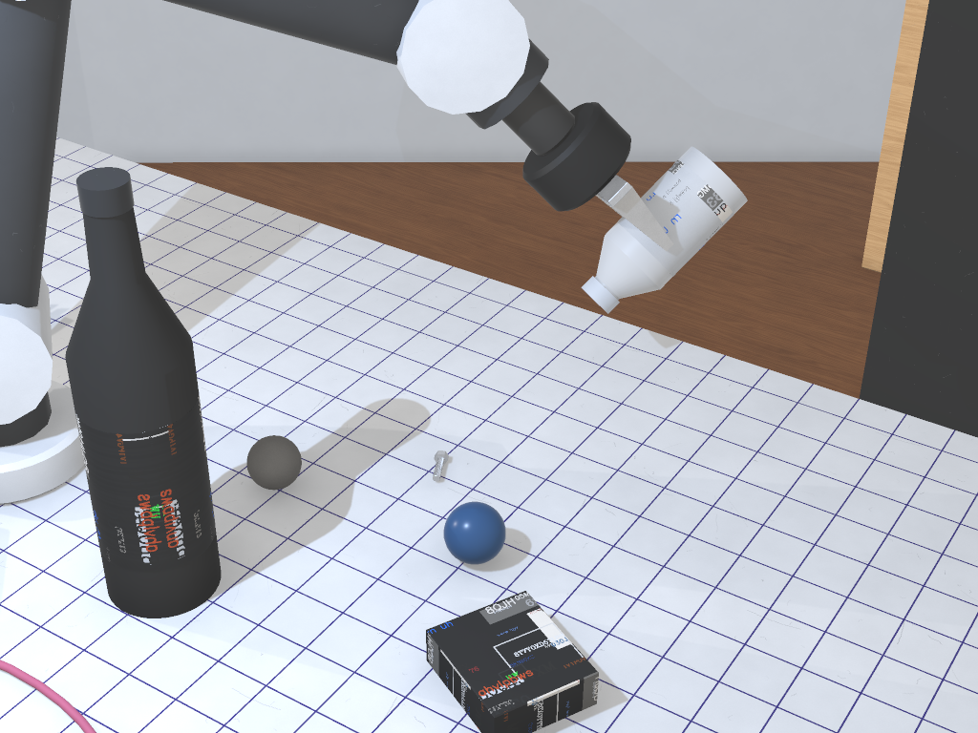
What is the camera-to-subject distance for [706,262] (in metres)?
2.89

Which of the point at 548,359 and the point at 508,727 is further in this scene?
the point at 548,359

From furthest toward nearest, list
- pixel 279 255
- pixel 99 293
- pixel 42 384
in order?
pixel 279 255 → pixel 42 384 → pixel 99 293

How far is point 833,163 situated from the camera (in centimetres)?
326.9

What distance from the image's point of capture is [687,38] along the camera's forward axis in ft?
10.22

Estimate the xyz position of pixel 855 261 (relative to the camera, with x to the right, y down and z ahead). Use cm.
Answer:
(71.9, -20.5, 289.9)

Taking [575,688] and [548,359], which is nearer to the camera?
[575,688]

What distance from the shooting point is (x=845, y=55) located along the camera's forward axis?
3.14 m

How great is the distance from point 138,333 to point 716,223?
0.48 metres

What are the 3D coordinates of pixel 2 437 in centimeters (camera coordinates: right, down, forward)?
(-35.0, 5.1, 106.3)

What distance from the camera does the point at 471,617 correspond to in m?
0.93

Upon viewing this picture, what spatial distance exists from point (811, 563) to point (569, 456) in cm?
20.2

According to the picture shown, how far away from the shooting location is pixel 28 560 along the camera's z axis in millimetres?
1017

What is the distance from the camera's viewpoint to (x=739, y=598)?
98.9cm

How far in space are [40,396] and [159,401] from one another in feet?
0.64

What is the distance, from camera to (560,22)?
10.137ft

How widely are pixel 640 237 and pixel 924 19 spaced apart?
5.440 feet
